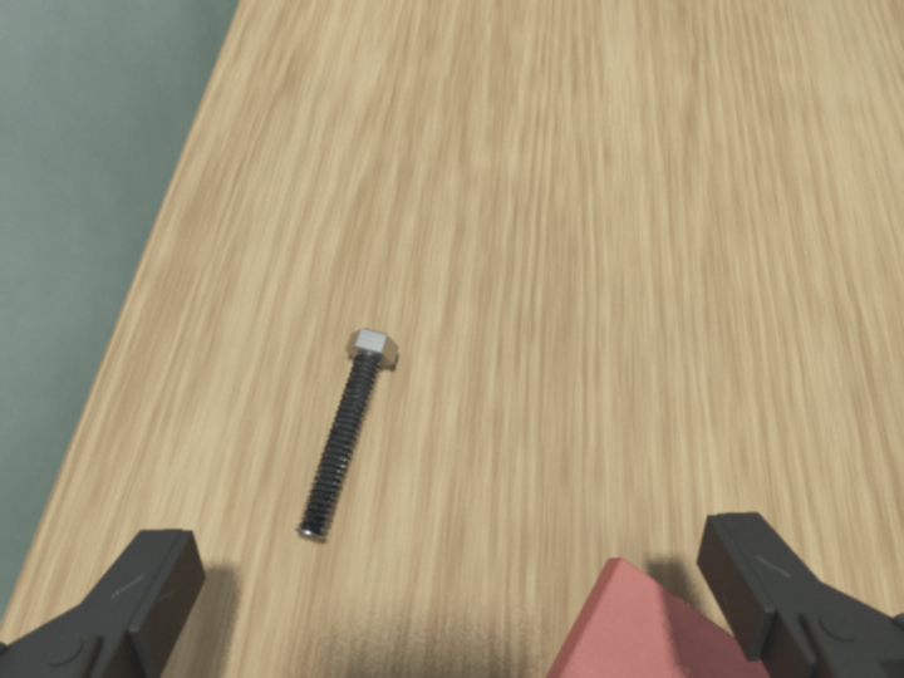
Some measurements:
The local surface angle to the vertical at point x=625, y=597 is 90°.
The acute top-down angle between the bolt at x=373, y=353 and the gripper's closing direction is 74°.
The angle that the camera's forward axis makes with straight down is 23°.
